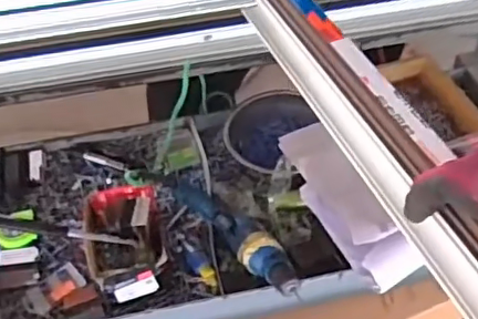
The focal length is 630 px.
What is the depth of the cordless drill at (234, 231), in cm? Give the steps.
Edge pixels: (182, 181), (293, 291)
True size ~ 24.8 cm
Apparent size = sqrt((293 - 182)**2 + (291 - 181)**2) = 156 px
Distance from the camera = focal length * true size / apparent size = 630 * 24.8 / 156 = 100.2 cm
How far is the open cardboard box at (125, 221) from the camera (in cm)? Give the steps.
Edge pixels: (111, 187), (129, 271)
True size ~ 14.0 cm
Apparent size = sqrt((129 - 111)**2 + (271 - 187)**2) = 86 px
Distance from the camera = focal length * true size / apparent size = 630 * 14.0 / 86 = 102.6 cm
